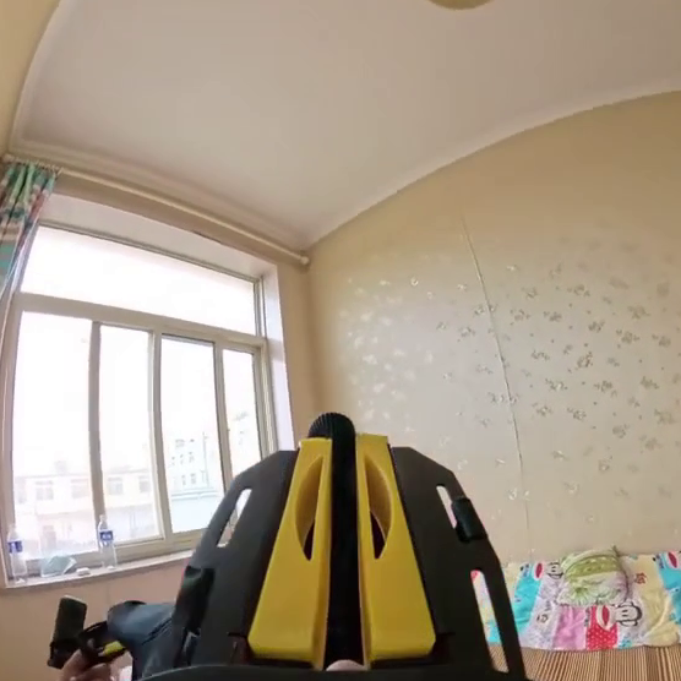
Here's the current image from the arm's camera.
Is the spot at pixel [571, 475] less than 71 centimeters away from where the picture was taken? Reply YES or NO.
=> NO
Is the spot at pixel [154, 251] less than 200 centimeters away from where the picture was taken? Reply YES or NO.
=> NO
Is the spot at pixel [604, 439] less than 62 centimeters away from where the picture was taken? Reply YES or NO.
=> NO
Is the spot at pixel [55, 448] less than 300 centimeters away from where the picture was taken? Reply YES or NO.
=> YES
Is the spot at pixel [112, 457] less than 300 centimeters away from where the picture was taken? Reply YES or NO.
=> YES
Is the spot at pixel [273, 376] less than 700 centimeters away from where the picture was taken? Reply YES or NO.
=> YES
